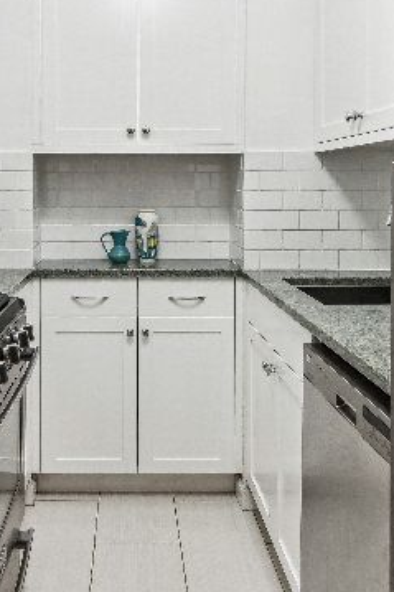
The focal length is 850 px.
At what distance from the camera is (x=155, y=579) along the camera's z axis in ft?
9.27

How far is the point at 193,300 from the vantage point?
11.5 feet

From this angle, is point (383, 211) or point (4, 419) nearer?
point (4, 419)

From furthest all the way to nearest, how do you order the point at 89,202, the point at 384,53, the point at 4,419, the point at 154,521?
the point at 89,202 → the point at 154,521 → the point at 384,53 → the point at 4,419

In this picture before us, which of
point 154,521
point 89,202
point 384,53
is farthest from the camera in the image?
point 89,202

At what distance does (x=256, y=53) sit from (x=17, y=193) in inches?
47.0

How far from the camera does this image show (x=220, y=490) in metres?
3.66

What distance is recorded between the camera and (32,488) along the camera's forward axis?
11.4 ft

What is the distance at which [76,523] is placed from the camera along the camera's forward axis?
327cm

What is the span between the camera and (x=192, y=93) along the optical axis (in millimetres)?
3589

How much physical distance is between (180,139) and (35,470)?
59.0 inches

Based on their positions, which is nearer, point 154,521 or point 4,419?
point 4,419

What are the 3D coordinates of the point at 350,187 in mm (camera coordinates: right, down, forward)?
(670, -481, 3756)

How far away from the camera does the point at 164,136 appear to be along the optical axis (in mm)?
3610

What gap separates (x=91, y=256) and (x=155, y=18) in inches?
45.5

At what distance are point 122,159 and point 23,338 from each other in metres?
1.76

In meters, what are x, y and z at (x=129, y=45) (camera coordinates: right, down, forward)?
(-0.29, -1.07, 3.54)

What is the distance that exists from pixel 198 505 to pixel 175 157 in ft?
5.07

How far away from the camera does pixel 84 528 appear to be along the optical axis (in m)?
3.22

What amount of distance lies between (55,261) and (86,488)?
3.28 ft

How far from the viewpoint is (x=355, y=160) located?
12.2ft

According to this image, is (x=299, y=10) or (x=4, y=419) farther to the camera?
(x=299, y=10)

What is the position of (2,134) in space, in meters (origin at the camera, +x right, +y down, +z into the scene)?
(-0.84, -0.69, 3.57)
